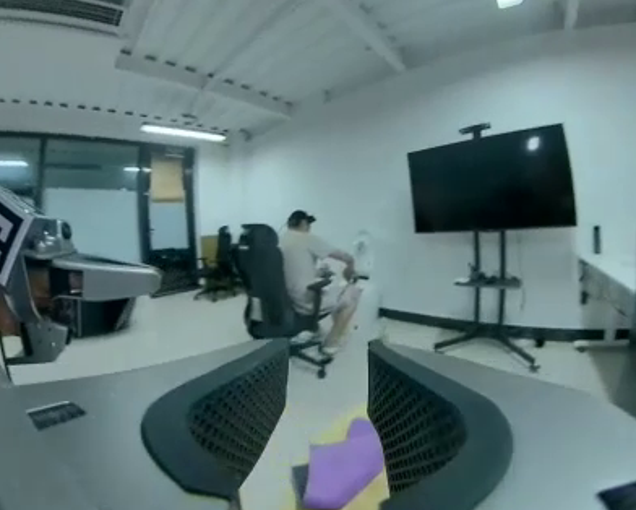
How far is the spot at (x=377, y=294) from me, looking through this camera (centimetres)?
The spot at (x=377, y=294) lies at roughly 411.7 centimetres from the camera.
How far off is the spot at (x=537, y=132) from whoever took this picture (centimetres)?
The spot at (x=537, y=132) lies at roughly 185.9 centimetres from the camera.
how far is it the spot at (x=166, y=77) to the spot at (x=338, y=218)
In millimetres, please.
The straight-line distance between the spot at (x=166, y=77) and the spot at (x=338, y=218) is 4151 millimetres.
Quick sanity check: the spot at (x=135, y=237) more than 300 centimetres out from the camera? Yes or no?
Yes
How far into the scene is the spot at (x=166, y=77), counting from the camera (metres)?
The camera is separated from the spot at (x=166, y=77) by 3.232 metres.
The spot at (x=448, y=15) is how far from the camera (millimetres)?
The spot at (x=448, y=15) has a depth from the camera of 2238 millimetres.
